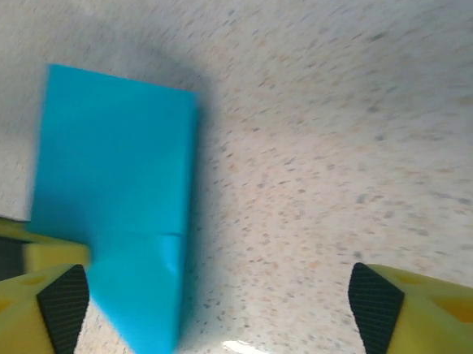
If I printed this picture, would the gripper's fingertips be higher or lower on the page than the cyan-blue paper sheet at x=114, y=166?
In the picture, the gripper's fingertips appear lower than the cyan-blue paper sheet at x=114, y=166.
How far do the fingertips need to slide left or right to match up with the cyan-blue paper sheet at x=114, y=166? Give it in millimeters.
Roughly 65 millimeters to the left.
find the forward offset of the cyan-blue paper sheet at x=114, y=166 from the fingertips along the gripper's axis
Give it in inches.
4.4 inches from the fingertips.
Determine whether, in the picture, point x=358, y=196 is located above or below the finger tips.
In the picture, point x=358, y=196 is above the finger tips.
